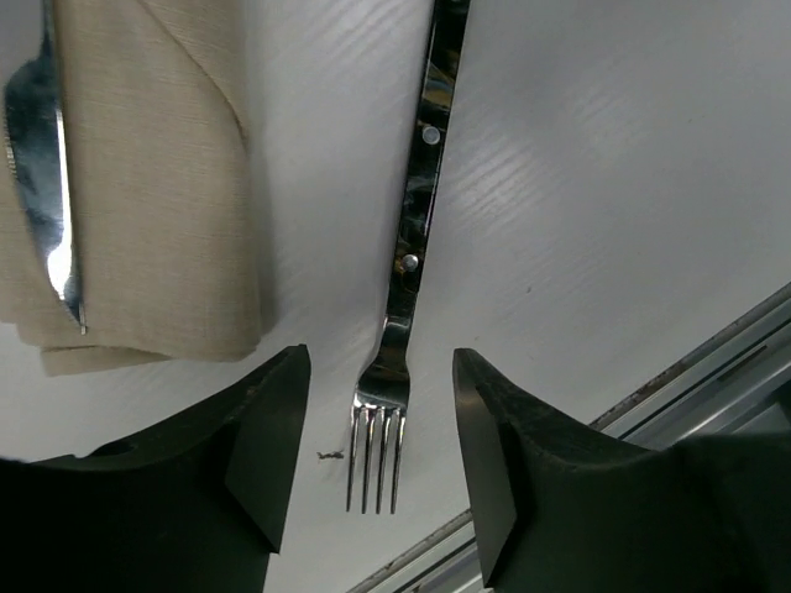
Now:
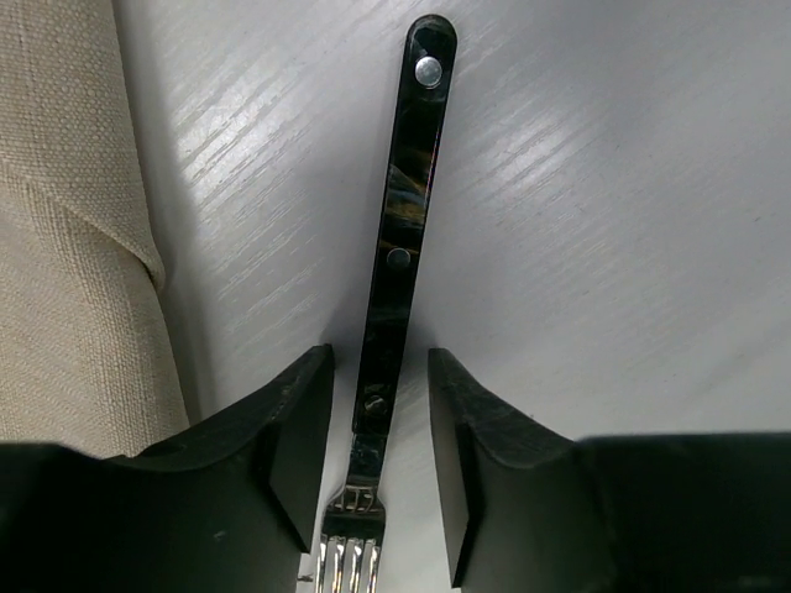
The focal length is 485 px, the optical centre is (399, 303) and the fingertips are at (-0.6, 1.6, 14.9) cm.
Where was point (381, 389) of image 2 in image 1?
[415, 251]
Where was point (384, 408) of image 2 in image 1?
[417, 266]
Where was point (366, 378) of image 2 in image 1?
[402, 239]
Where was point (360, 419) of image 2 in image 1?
[395, 276]
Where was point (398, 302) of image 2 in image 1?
[428, 172]
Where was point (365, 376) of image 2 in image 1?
[401, 236]
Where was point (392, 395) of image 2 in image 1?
[424, 256]
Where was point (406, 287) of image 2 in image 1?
[436, 160]
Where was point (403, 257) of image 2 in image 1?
[434, 134]
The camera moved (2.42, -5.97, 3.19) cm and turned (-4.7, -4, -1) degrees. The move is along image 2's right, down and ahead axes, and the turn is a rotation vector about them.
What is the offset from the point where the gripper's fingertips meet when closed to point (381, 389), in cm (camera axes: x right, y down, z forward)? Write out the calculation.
In image 1: (415, 251)
Lens distortion: small
Without the rotation = (415, 251) rotated by (4.7, 4, 1) degrees = (451, 211)
Parallax in y = 211 − 389 = -178 px
Pixels from centre = 211 − 303 = -92 px
Depth = (focal length × move down − pixels from centre × move ahead) / parallax = (485 × (-5.97) − (-92) × 3.19) / (-178) = (-2895.45 − (-293.48)) / (-178) = -2601.97 / (-178) = 14.6 cm
Right of the camera = (x − centre x) × depth / focal length = (381 − 399) × 14.6 / 485 = -0.5 cm
Down from the camera = (y − centre y) × depth / focal length = (389 − 303) × 14.6 / 485 = 2.6 cm
From the fingertips = (right, down, depth) − fingertips = (-0.5, 2.6, 14.6) − (-0.6, 1.6, 14.9) = (0.1, 1.0, -0.3) cm
Between the fingers? yes
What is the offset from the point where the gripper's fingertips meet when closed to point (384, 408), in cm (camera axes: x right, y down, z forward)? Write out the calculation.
In image 1: (417, 266)
Lens distortion: small
Without the rotation = (417, 266) rotated by (4.7, 4, 1) degrees = (452, 226)
Parallax in y = 226 − 408 = -182 px
Pixels from centre = 226 − 303 = -77 px
Depth = (focal length × move down − pixels from centre × move ahead) / parallax = (485 × (-5.97) − (-77) × 3.19) / (-182) = (-2895.45 − (-245.63)) / (-182) = -2649.82 / (-182) = 14.6 cm
Right of the camera = (x − centre x) × depth / focal length = (384 − 399) × 14.6 / 485 = -0.5 cm
Down from the camera = (y − centre y) × depth / focal length = (408 − 303) × 14.6 / 485 = 3.2 cm
From the fingertips = (right, down, depth) − fingertips = (-0.5, 3.2, 14.6) − (-0.6, 1.6, 14.9) = (0.1, 1.6, -0.3) cm
Between the fingers? yes
